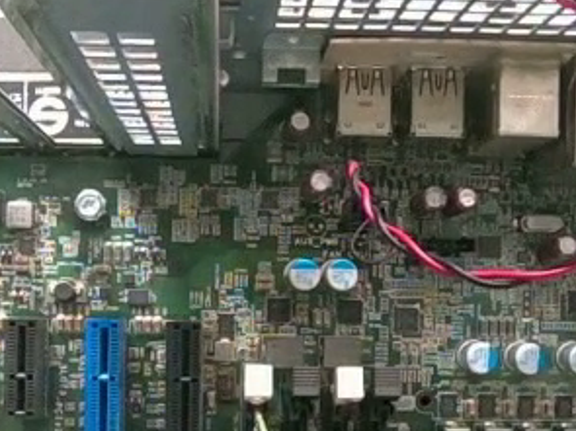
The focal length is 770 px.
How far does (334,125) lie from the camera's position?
196 millimetres

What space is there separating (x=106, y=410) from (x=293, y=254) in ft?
0.206

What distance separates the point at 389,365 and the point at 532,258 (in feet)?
0.173

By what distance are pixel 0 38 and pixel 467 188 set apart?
128 millimetres

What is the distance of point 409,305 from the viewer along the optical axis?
20.4 centimetres

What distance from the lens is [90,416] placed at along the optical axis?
0.186 m

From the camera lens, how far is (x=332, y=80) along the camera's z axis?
7.72 inches

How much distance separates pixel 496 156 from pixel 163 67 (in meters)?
0.112

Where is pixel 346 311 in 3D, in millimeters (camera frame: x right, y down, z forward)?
(15, 25, 202)

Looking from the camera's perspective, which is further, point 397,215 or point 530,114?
point 397,215

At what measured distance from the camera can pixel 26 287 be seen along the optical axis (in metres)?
0.196

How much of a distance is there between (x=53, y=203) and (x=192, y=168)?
37mm

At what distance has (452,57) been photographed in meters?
0.185

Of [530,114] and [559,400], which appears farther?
[559,400]

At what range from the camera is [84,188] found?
0.657 feet

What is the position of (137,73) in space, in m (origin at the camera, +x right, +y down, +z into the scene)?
(-0.025, -0.023, 0.129)

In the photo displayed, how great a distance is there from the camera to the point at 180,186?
0.664 ft

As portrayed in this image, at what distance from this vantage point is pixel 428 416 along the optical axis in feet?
0.660

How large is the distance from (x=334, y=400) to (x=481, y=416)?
0.042 meters

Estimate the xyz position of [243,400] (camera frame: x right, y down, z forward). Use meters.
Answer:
(-0.011, 0.047, 0.190)
